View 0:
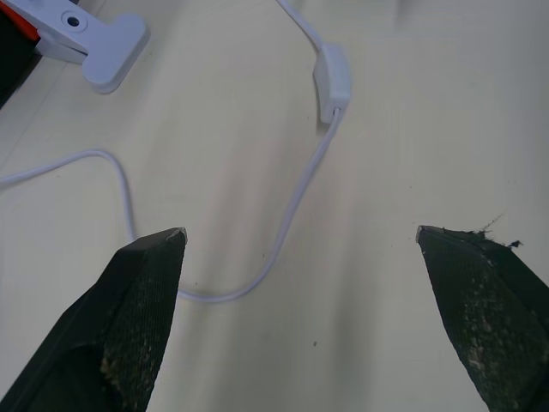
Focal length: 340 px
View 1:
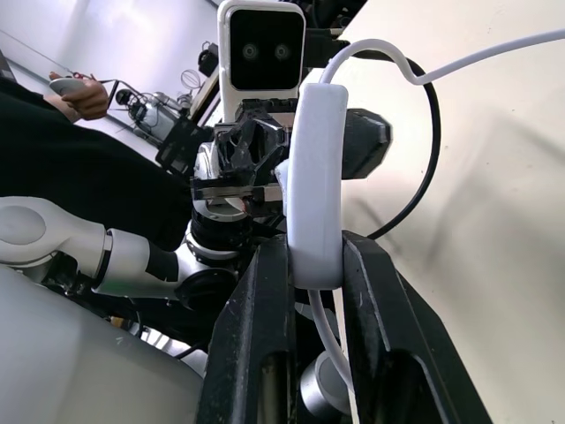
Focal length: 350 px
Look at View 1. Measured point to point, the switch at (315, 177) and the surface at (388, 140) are 4.2 centimetres apart.
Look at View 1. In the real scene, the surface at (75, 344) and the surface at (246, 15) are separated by 23.3 centimetres, point to point.
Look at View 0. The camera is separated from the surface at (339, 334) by 18.8 centimetres.
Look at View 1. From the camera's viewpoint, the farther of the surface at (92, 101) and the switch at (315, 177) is the surface at (92, 101).
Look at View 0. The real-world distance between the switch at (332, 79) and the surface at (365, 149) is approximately 5.1 centimetres.
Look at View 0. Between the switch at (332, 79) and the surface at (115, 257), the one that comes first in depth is the surface at (115, 257).
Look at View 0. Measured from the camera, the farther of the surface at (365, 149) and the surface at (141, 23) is the surface at (141, 23).
